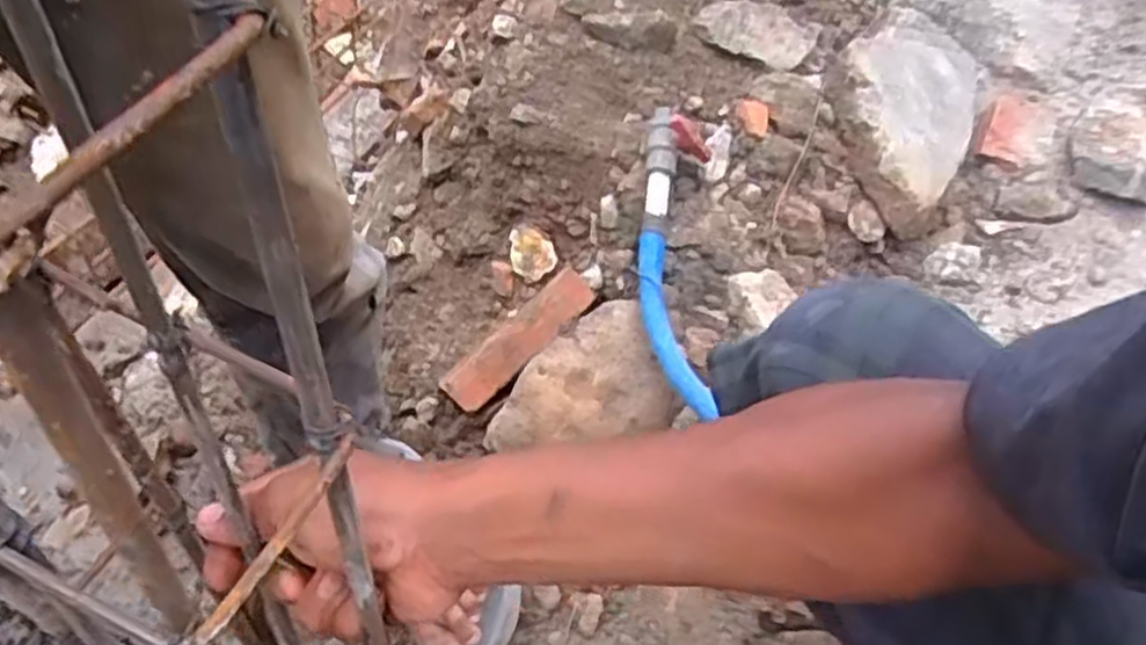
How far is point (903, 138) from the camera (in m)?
1.06
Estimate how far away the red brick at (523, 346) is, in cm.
94.4
